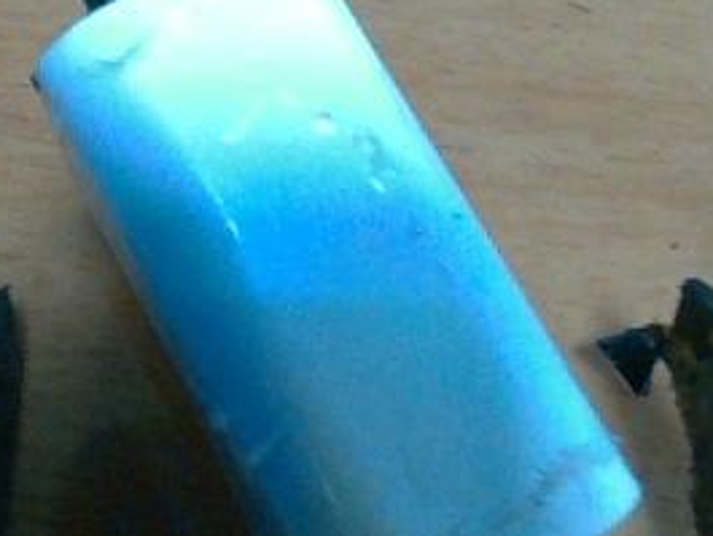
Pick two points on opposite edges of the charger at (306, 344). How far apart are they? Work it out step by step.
True size ≈ 2.7 cm
Edge pixels: (201, 409), (485, 235)
Apparent size = sqrt((485 - 201)^2 + (409 - 235)^2) = 333 px
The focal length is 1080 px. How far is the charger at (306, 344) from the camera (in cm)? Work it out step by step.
Depth = focal length * true size / apparent size = 1080 * 2.7 / 333 = 8.8 cm
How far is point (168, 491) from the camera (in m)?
0.102
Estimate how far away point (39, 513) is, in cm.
10.0
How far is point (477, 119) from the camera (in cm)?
13.2
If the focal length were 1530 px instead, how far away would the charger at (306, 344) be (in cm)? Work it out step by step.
Depth = focal length * true size / apparent size = 1530 * 2.7 / 333 = 12.4 cm
